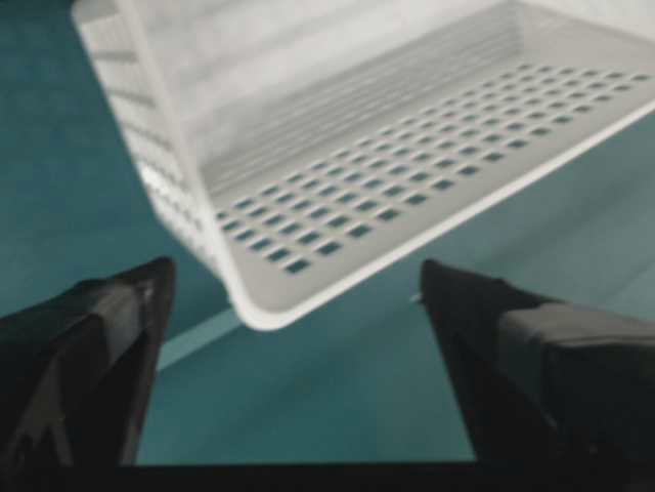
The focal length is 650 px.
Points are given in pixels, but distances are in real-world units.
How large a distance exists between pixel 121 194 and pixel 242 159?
0.219ft

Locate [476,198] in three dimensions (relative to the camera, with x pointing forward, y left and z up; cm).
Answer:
(27.0, -6.7, 1.8)

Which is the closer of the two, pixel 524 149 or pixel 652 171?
pixel 524 149

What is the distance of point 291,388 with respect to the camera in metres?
0.40

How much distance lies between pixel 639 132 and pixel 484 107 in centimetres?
19.6

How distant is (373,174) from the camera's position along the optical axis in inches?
12.73

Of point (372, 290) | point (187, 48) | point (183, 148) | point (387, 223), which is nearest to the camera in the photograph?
point (183, 148)

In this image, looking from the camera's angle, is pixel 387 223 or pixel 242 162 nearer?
pixel 387 223

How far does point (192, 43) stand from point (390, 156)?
114mm

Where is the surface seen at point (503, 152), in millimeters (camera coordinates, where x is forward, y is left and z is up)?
(304, -88, 42)

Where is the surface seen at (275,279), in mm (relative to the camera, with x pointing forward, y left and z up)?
(257, 16, -14)

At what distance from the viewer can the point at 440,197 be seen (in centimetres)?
28.0

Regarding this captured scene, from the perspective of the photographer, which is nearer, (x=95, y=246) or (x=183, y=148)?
(x=183, y=148)

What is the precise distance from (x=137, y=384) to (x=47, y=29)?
0.727 feet

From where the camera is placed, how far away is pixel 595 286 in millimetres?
500

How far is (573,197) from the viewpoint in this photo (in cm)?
46.7

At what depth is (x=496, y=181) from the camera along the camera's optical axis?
278 mm

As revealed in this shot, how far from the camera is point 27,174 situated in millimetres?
304

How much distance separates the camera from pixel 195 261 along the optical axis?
0.35 m

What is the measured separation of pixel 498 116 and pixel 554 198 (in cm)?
14.1

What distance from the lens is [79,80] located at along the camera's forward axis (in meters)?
0.31

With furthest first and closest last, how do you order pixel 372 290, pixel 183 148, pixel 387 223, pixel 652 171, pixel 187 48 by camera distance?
pixel 652 171, pixel 372 290, pixel 187 48, pixel 387 223, pixel 183 148

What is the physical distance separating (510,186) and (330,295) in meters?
0.10
